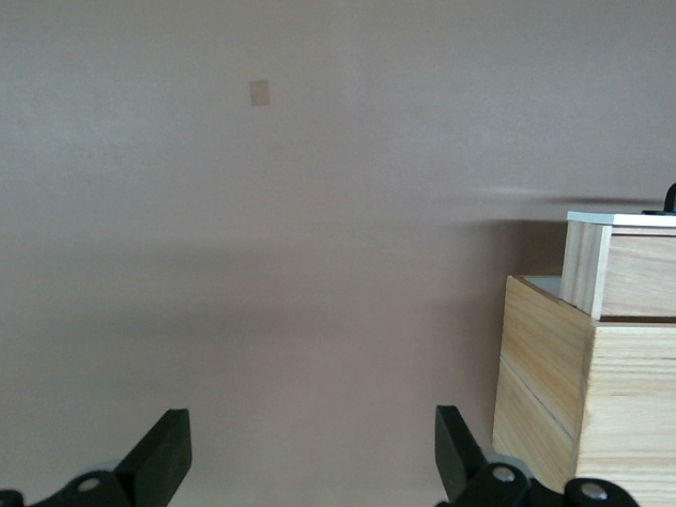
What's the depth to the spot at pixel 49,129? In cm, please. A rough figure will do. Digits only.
53
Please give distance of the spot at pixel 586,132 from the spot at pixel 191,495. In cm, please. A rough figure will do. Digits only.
76
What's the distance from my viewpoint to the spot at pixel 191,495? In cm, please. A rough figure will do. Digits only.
63
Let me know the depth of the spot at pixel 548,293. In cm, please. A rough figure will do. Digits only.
46
